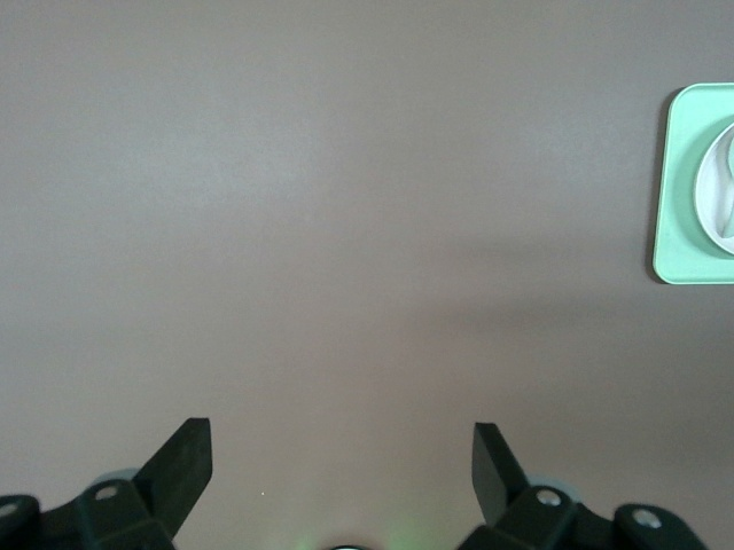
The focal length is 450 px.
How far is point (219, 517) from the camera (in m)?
0.697
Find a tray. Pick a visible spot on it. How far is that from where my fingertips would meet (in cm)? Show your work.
Where the fingertips would meet: at (342, 447), depth ≈ 16.4 cm
Tray: at (677, 230), depth ≈ 61.0 cm
Ahead = object depth - fingertip depth = 61.0 - 16.4 = 44.6 cm
Right of the fingertips ≈ 43.5 cm
Down from the fingertips ≈ -13.0 cm
Total distance = √(ahead² + right² + down²) = √(44.6² + 43.5² + (-13.0)²) = 63.6 cm
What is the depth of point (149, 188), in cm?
60.8
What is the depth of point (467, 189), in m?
0.607
